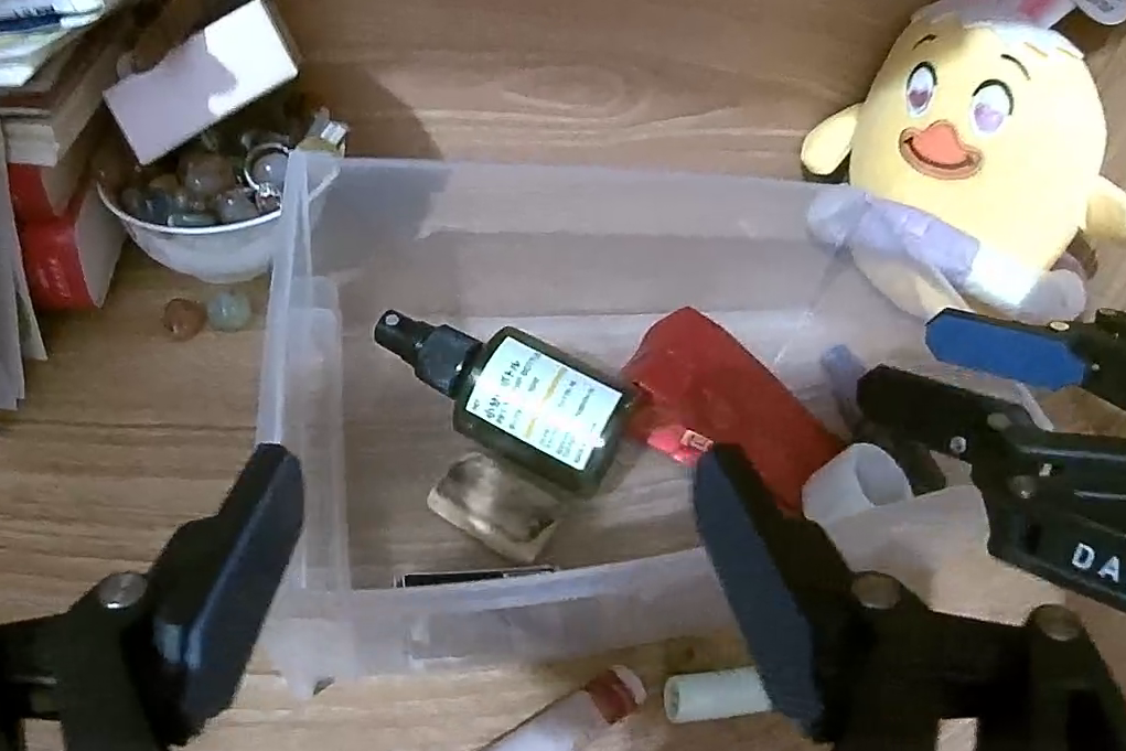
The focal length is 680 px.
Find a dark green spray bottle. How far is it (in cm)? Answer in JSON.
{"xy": [540, 412], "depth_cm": 20.2}
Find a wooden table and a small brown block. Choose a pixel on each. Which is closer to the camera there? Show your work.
Wooden table: pixel (612, 10), depth ≈ 32.1 cm
Small brown block: pixel (496, 506), depth ≈ 20.7 cm
Depths: 20.7 < 32.1
Answer: small brown block
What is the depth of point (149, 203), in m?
0.234
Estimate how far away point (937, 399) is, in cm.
15.6
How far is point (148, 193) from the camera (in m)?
0.237
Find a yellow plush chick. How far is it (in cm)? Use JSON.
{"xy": [976, 164], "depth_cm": 26.6}
